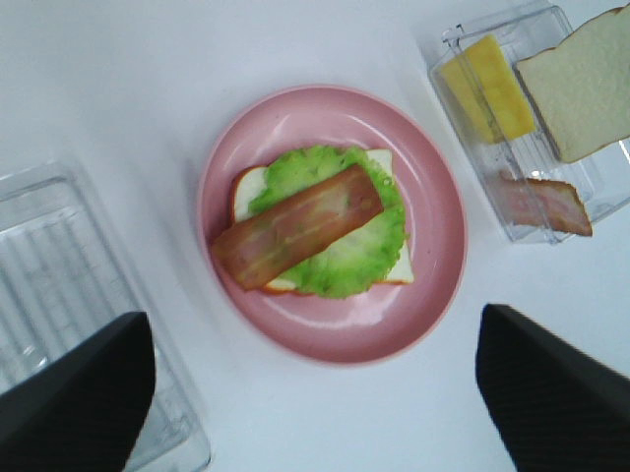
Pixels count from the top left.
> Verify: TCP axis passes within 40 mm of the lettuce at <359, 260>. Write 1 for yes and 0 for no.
0
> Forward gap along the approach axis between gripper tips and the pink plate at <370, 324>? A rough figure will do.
Approximately 211 mm.
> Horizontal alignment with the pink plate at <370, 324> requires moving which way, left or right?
Pretty sure it's right.
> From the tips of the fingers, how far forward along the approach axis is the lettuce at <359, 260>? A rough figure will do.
The lettuce at <359, 260> is 214 mm ahead.
